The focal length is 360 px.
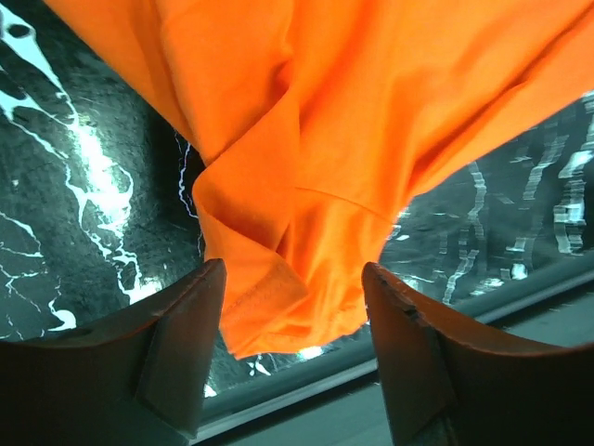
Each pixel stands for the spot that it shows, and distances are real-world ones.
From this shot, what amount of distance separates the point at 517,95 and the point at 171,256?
200 millimetres

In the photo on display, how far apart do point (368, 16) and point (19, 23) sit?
5.41 inches

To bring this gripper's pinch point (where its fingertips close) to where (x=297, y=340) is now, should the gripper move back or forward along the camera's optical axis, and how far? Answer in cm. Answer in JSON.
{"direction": "forward", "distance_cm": 5.2}

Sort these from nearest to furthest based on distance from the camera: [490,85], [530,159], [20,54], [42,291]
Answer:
[20,54] < [42,291] < [490,85] < [530,159]

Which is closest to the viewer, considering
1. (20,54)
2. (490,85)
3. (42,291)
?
(20,54)

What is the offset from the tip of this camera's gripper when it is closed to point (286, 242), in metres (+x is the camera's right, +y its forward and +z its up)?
(-0.004, 0.026, 0.012)

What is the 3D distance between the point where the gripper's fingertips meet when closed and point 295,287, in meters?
0.019

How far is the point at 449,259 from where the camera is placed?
233 mm

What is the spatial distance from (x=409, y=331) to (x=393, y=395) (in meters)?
0.028

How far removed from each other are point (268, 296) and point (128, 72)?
0.110m

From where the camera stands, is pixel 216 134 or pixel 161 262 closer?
pixel 216 134

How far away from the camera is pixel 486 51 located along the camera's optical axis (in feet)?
0.609

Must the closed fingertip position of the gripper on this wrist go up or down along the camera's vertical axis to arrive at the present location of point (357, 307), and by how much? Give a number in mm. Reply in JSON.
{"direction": "down", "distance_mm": 28}

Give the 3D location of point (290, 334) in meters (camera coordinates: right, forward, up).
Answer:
(-0.004, 0.199, -0.059)

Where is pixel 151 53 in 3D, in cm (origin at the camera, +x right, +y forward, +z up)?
(-5.6, 13.6, 6.5)

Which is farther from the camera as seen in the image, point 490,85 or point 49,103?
point 490,85

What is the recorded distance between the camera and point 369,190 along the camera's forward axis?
187 millimetres

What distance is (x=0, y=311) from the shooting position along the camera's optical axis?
0.163m

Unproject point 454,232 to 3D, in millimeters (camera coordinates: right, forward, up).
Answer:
(98, 226, -4)

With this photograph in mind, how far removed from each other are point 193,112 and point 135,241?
2.78 inches

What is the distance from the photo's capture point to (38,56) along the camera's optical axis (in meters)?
0.135

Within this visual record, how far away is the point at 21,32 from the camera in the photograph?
0.431 ft

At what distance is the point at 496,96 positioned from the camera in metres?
0.194

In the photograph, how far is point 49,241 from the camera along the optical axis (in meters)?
0.159

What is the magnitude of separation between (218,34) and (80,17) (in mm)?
49

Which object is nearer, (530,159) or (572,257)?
(530,159)

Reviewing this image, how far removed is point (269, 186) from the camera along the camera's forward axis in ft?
0.520
